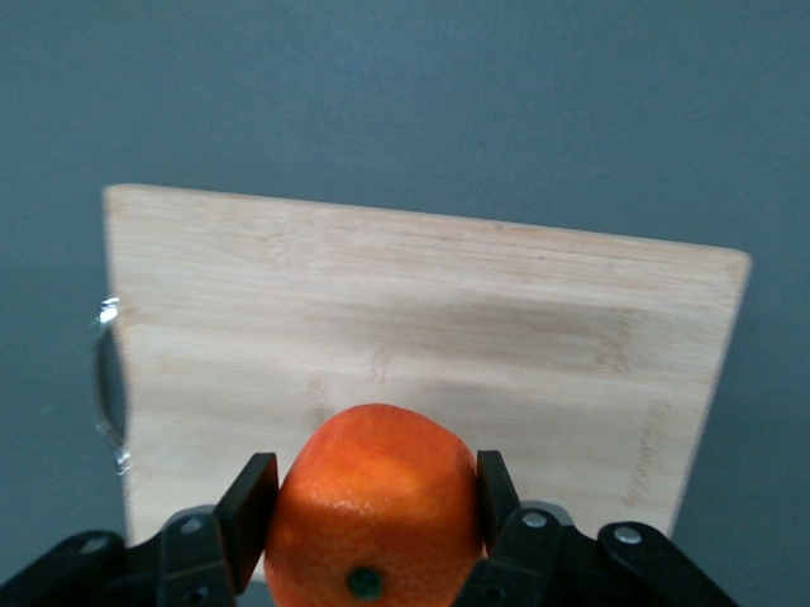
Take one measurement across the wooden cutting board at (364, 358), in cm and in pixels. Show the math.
Real size ≈ 32.8 cm
Endpoints: (124, 363), (723, 353)
Size in pixels = √((723 − 124)² + (363 − 353)²) = 599 px
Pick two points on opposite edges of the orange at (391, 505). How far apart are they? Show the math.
Real size ≈ 5.6 cm
Endpoints: (276, 505), (476, 505)
Size in pixels = 476 − 276 = 200 px
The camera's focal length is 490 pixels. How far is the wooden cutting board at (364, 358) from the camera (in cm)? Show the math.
Depth = focal length × real size ÷ size in pixels = 490 × 32.8 ÷ 599 = 26.8 cm
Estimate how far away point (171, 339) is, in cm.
27.0
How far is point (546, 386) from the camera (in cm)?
26.6
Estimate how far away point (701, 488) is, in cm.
29.5
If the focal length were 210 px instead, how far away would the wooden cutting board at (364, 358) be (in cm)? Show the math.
Depth = focal length × real size ÷ size in pixels = 210 × 32.8 ÷ 599 = 11.5 cm
